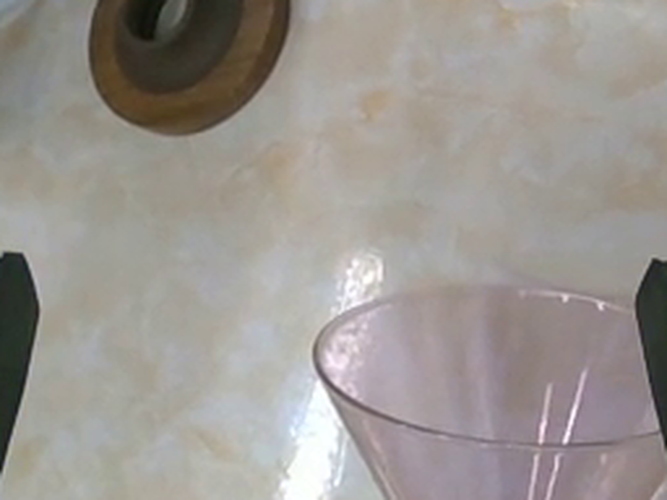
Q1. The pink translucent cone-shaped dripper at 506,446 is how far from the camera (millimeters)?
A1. 342 millimeters.

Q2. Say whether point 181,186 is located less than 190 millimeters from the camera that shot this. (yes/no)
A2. No.

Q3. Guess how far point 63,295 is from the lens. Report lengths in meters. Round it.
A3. 0.46 meters.

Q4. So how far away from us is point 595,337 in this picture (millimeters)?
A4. 337 millimeters.

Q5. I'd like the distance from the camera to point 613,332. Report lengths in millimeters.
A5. 334 millimeters.

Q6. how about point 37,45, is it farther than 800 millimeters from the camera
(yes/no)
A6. No.

